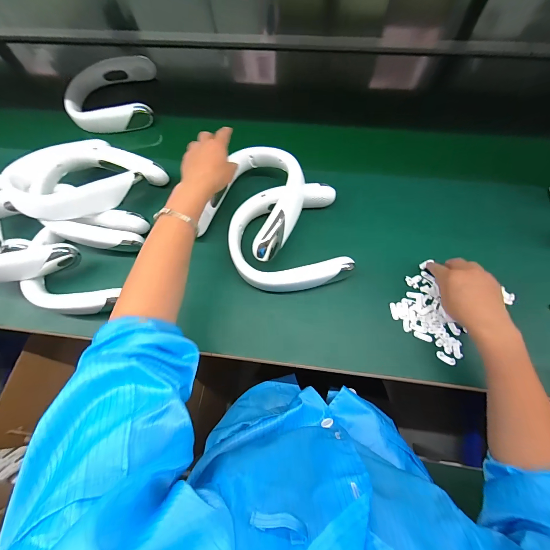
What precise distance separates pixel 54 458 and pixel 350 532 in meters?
0.235

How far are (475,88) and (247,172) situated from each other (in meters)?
1.441

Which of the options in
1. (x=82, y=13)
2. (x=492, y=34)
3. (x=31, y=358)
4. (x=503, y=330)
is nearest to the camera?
(x=503, y=330)

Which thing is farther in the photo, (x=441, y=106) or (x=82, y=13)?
(x=82, y=13)

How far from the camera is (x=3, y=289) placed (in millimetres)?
505

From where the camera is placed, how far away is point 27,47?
62.91 inches

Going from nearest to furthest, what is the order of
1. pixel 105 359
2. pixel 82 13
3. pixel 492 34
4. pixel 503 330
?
pixel 105 359 < pixel 503 330 < pixel 492 34 < pixel 82 13

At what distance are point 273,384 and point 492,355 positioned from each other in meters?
0.385

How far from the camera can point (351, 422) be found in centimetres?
46.2

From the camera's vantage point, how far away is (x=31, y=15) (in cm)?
162.3

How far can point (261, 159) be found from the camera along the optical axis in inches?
21.25

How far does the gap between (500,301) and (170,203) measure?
47.3 centimetres

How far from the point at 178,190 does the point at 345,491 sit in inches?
15.57

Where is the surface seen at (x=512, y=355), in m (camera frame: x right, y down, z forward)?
(0.299, 0.101, 0.359)

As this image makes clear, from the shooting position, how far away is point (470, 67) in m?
1.334

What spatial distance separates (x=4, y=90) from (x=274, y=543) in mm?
2160

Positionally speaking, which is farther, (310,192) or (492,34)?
(492,34)

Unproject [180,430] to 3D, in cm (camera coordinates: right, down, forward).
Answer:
(-9.1, 15.0, 27.4)

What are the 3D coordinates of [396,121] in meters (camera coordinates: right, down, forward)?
(0.834, -1.050, 1.953)

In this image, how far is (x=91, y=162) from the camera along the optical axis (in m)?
0.544

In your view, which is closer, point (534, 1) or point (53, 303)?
point (53, 303)

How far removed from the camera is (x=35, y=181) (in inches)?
19.72

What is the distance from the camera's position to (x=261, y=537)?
0.677ft
